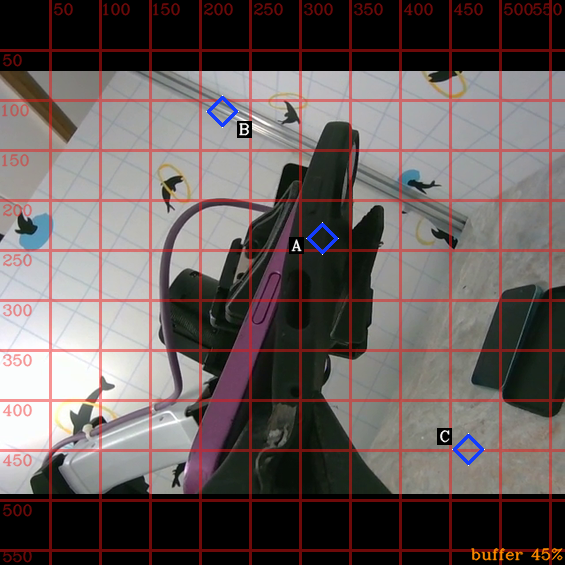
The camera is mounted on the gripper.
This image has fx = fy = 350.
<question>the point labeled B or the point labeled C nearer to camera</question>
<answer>point labeled C</answer>
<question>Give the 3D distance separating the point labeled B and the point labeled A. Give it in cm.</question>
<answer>87.2</answer>
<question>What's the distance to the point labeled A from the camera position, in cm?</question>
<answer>9.8</answer>
